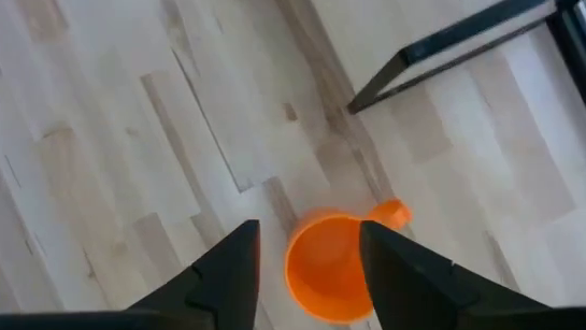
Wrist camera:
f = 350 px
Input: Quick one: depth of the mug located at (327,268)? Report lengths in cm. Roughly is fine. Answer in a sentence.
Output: Seen from the camera, the mug located at (327,268) lies at a depth of 36 centimetres.
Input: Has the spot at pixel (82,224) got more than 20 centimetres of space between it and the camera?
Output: yes
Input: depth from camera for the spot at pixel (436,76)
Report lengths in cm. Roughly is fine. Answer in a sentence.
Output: Measured from the camera, the spot at pixel (436,76) is 36 centimetres away.
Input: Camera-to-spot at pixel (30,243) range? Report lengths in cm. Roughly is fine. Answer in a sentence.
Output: From the lens, the spot at pixel (30,243) is about 36 centimetres away.
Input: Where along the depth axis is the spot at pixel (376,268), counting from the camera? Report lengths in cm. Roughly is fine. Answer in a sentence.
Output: Seen from the camera, the spot at pixel (376,268) lies at a depth of 9 centimetres.
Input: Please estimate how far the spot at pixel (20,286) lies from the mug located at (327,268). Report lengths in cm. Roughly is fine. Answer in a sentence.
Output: The 3D distance between the spot at pixel (20,286) and the mug located at (327,268) comes to 32 centimetres.
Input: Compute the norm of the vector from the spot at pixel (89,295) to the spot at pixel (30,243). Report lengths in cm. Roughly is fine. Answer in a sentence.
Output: The spot at pixel (89,295) and the spot at pixel (30,243) are 8 centimetres apart.
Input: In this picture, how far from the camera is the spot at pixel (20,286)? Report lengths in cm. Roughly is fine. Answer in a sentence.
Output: By my estimate, the spot at pixel (20,286) is 36 centimetres from the camera.
